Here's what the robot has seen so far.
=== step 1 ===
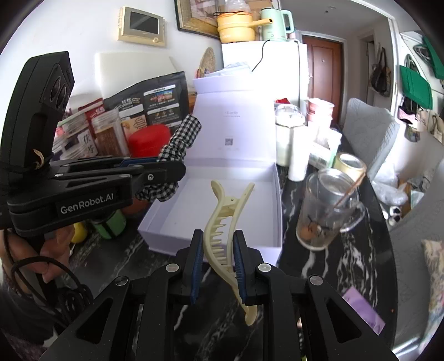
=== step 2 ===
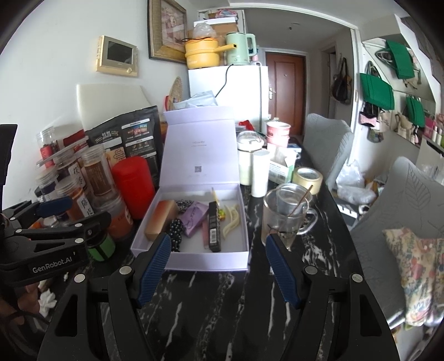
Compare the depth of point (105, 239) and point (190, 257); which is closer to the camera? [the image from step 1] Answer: That's point (190, 257).
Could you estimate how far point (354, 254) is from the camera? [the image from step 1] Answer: Around 0.219m.
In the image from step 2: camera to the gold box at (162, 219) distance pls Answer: Depth: 0.359m.
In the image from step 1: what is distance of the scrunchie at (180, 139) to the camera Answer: About 0.162m.
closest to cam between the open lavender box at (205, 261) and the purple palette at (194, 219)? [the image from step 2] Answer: It looks like the open lavender box is nearer.
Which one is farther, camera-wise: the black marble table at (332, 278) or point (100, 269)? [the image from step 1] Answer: Point (100, 269), I'd say.
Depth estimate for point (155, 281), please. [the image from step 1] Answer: Looks like 0.067m.
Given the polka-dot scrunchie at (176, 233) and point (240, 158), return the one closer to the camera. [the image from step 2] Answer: The closer one is the polka-dot scrunchie at (176, 233).
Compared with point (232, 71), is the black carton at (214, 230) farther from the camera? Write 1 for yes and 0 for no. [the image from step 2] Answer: 0
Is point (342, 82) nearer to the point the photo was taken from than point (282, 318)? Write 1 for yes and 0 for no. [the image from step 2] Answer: 0
